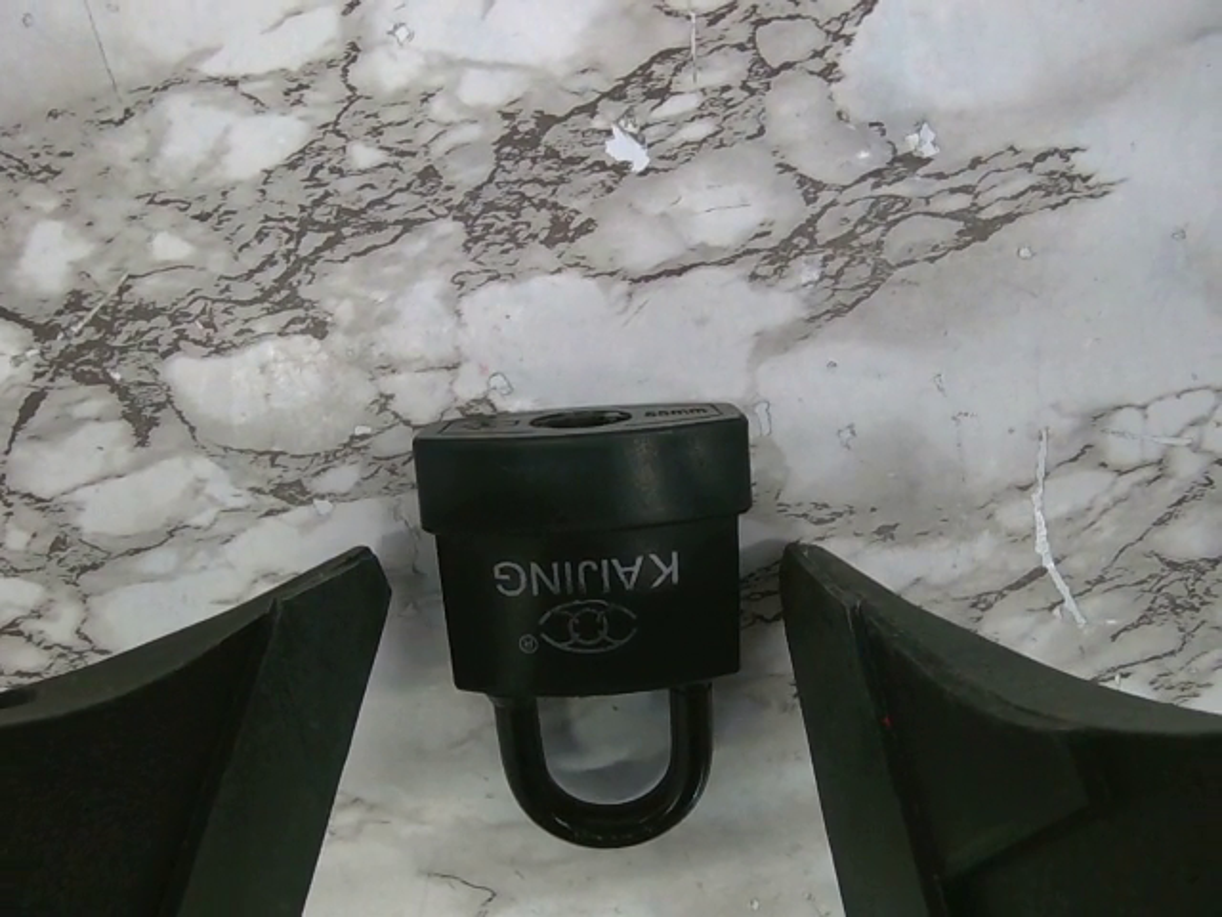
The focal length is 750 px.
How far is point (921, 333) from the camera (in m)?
0.145
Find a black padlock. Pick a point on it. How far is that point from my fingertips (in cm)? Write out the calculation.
Where the fingertips would meet: pixel (581, 561), depth ≈ 14.9 cm
Black padlock: pixel (583, 524), depth ≈ 12.2 cm
Ahead = object depth - fingertip depth = 12.2 - 14.9 = -2.7 cm
Right of the fingertips ≈ 0.2 cm
Down from the fingertips ≈ -0.9 cm
Straight-line distance = √(ahead² + right² + down²) = √((-2.7)² + 0.2² + (-0.9)²) = 2.9 cm
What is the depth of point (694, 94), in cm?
13.8
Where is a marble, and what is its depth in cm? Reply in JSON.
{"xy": [913, 230], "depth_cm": 14.2}
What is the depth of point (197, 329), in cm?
14.5
